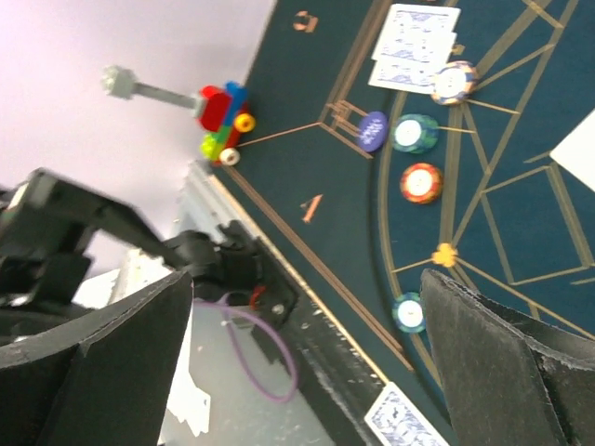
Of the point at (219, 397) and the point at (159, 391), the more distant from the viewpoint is the point at (219, 397).
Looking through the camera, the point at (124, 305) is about 104 millimeters away.
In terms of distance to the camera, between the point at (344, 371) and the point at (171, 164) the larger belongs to the point at (171, 164).
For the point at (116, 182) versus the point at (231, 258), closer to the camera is the point at (231, 258).
